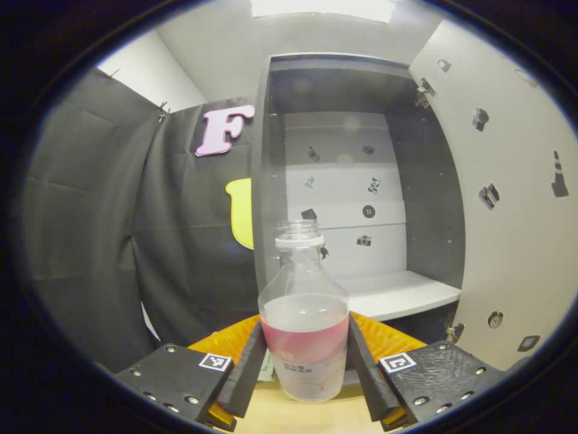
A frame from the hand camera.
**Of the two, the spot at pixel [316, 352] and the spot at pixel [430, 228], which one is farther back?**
Looking at the spot at pixel [316, 352] and the spot at pixel [430, 228], the one further back is the spot at pixel [430, 228].

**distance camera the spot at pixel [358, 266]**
Along the camera's viewing axis, the spot at pixel [358, 266] is 21.4 inches out.

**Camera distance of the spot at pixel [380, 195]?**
From the viewpoint of this photo, the spot at pixel [380, 195] is 22.0 inches away.

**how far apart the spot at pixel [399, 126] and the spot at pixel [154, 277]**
As the crow flies, the spot at pixel [399, 126] to the spot at pixel [154, 277] is 50.1 inches.

